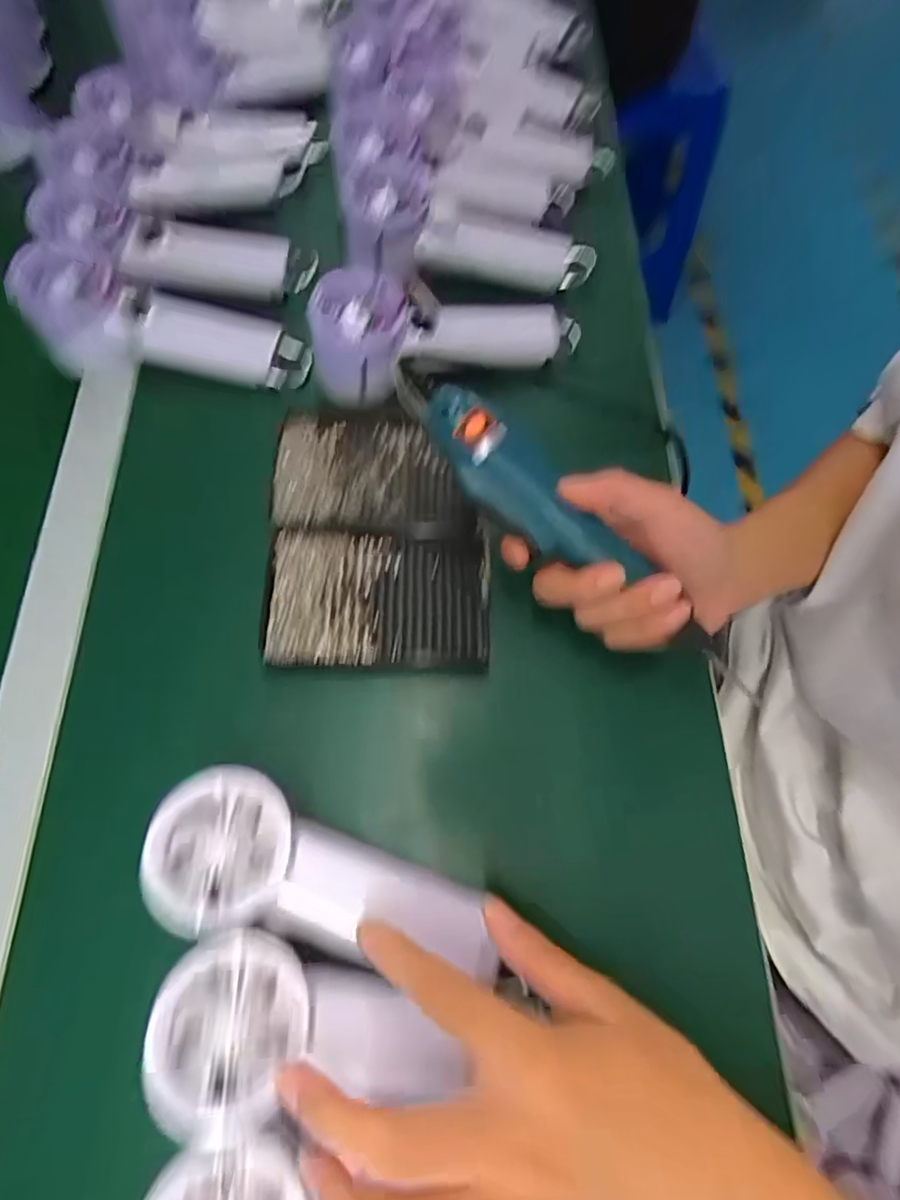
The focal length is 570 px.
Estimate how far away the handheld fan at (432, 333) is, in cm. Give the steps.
Opposite edges: (316, 379), (574, 321)
Physical size ≈ 19.2 cm
Size in pixels = √((574 − 316)² + (379 − 321)²) = 264 px
Depth = focal length × physical size ÷ size in pixels = 570 × 19.2 ÷ 264 = 41.5 cm
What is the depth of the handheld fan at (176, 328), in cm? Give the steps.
Opposite edges: (7, 268), (301, 387)
Physical size ≈ 23.5 cm
Size in pixels = √((301 − 7)² + (387 − 268)²) = 317 px
Depth = focal length × physical size ÷ size in pixels = 570 × 23.5 ÷ 317 = 42.3 cm
